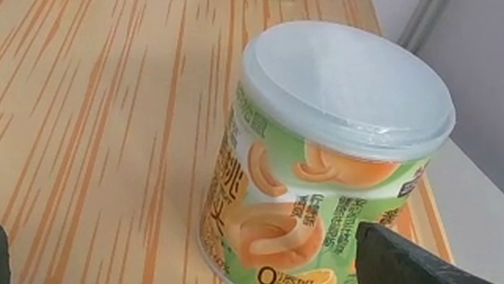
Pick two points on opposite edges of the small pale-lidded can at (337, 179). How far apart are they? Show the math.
Actual size: about 6.7 cm
Edges: (230, 117), (396, 213)
Size in the image = sqrt((396 - 230)^2 + (213 - 117)^2) = 192 px
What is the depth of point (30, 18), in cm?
36.1
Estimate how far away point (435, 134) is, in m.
0.197
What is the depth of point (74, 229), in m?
0.245
